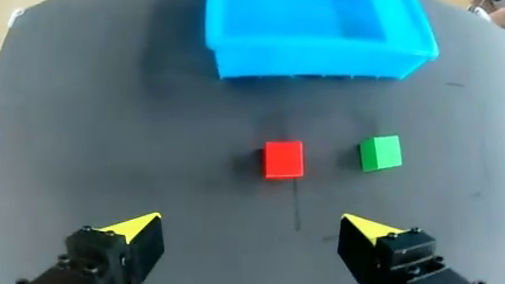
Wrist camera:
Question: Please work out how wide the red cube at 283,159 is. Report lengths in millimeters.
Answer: 34

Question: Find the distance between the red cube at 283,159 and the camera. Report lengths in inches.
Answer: 7.8

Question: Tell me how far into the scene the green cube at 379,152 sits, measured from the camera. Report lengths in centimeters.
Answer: 20.1

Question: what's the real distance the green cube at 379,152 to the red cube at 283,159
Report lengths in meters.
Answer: 0.090

